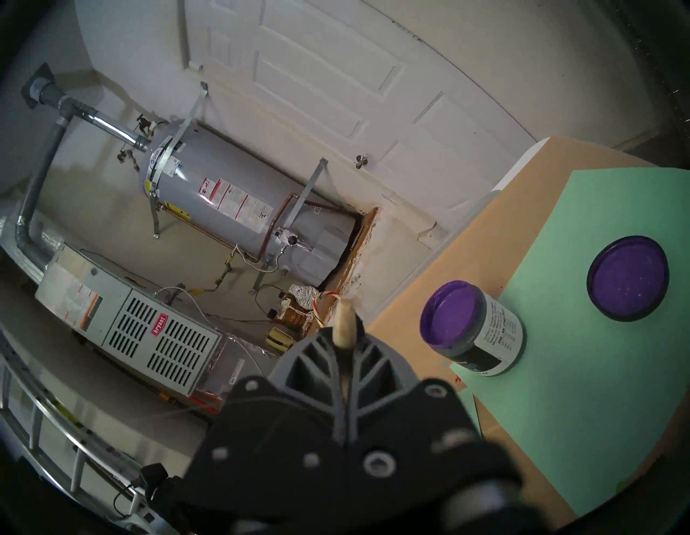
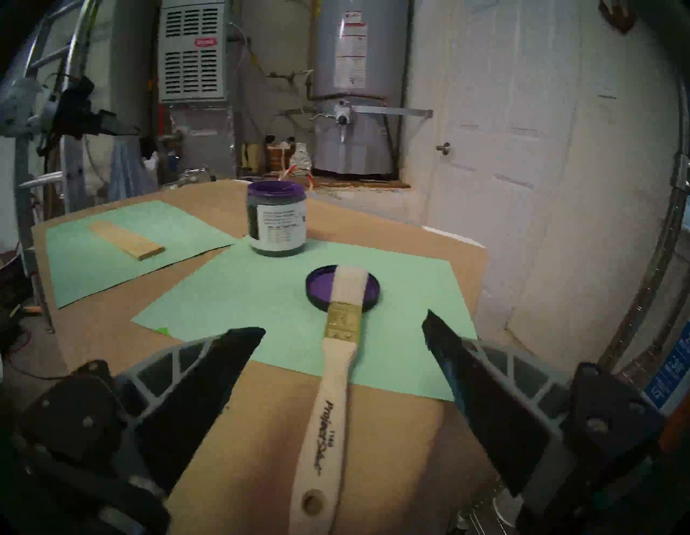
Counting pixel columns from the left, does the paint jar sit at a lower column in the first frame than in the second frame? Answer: No
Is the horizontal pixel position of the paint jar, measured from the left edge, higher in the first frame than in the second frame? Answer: Yes
